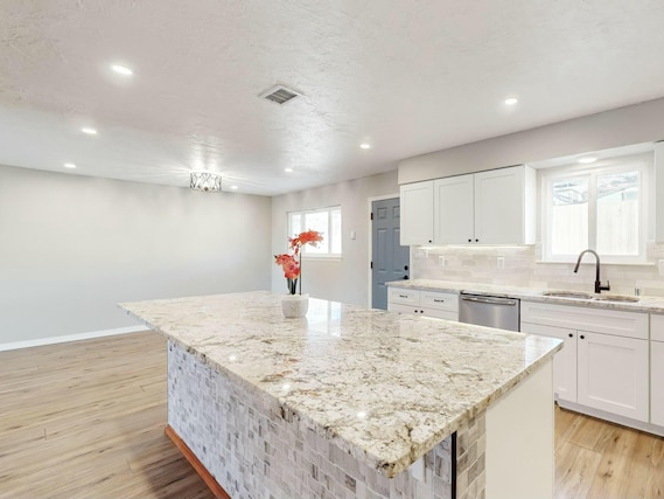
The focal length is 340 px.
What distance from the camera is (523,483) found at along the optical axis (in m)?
1.10

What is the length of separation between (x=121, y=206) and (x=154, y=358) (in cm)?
255

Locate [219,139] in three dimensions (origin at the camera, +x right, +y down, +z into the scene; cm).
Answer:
(-111, -109, 346)

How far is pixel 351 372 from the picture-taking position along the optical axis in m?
1.06

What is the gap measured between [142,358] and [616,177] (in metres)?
5.41

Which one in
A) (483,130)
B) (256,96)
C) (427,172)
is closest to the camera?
(256,96)

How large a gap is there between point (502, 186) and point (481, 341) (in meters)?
2.36

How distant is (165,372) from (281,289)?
3331 mm

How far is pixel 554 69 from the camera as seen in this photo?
2.03 metres

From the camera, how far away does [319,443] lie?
1203 millimetres

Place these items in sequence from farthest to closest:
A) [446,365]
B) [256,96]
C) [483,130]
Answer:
[483,130] > [256,96] > [446,365]

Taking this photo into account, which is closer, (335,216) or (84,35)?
(84,35)

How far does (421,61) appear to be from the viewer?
1988 mm

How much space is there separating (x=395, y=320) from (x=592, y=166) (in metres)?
2.63

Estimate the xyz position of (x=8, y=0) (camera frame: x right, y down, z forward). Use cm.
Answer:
(-141, -109, 157)

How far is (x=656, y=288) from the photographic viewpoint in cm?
264

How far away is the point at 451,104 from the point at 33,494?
11.8 feet

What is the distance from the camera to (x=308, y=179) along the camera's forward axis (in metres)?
5.36

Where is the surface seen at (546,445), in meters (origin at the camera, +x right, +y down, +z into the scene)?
(0.82, 0.75, 1.27)

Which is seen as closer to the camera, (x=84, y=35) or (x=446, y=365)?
(x=446, y=365)

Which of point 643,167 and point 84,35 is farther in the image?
point 643,167

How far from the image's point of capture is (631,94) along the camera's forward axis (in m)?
2.34

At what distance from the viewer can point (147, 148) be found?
3.79m
